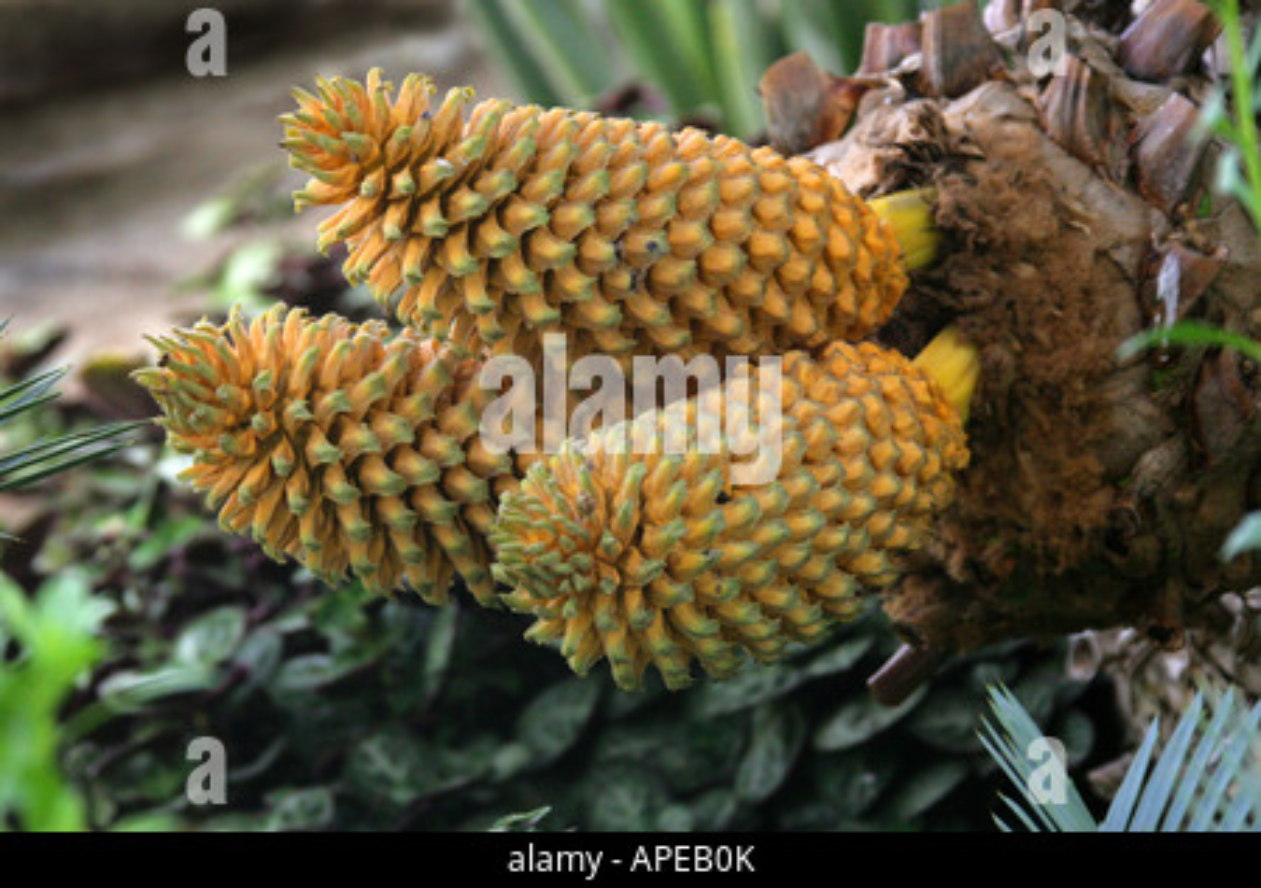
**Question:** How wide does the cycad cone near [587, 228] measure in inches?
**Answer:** 4.9 inches

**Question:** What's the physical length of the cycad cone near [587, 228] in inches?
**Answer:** 13.0 inches

